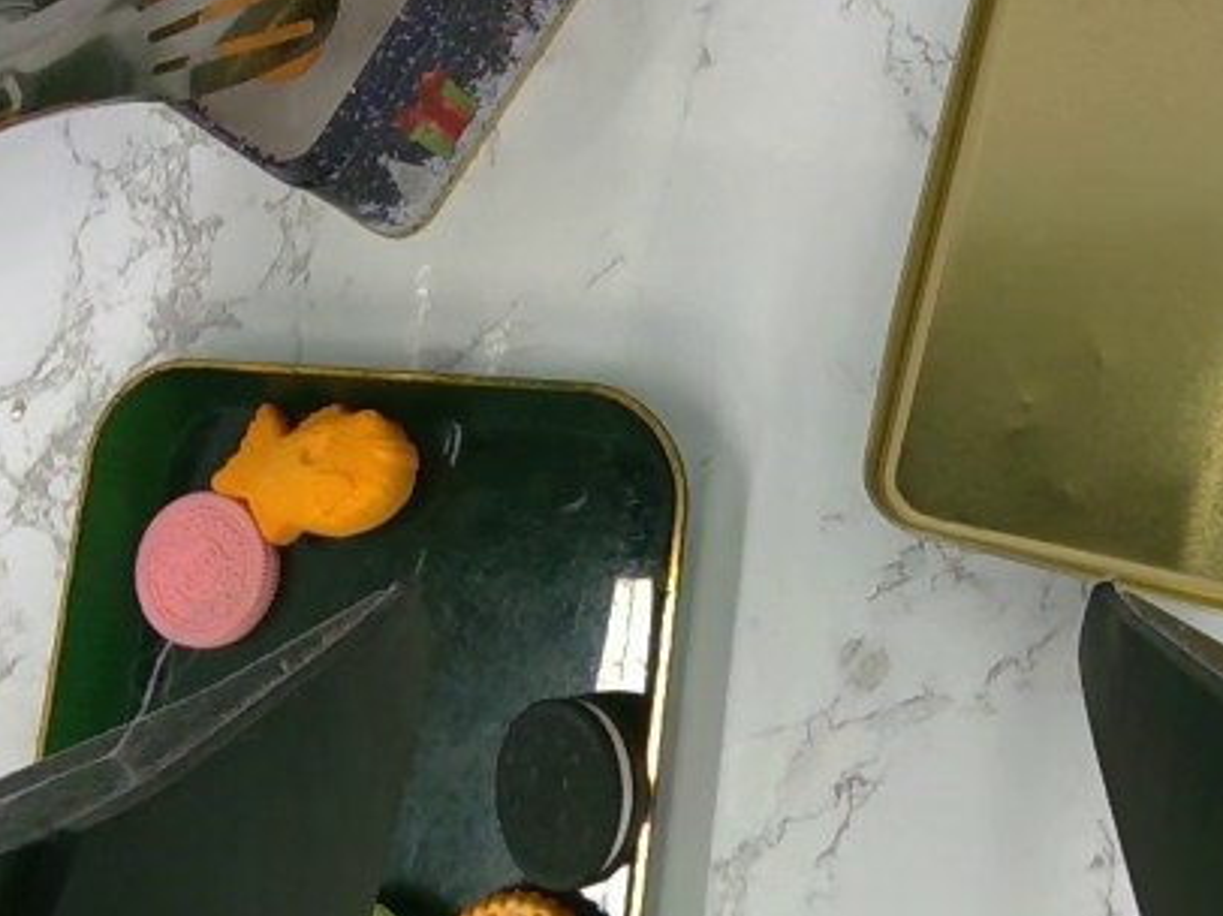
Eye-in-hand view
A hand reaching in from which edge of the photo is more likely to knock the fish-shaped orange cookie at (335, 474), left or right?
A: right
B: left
B
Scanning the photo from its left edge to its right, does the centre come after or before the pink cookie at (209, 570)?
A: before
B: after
B
